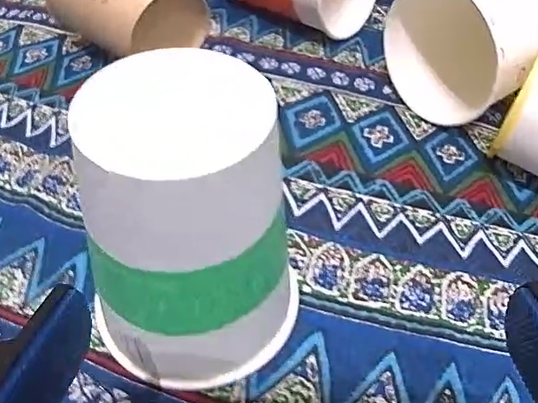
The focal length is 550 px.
Q: Determine whether the green-and-white paper cup at (177, 156) is narrower than 0.03 meters. Reply YES or NO.
A: NO
Q: distance from camera to the white cup at (461, 48)?
A: about 0.264 meters
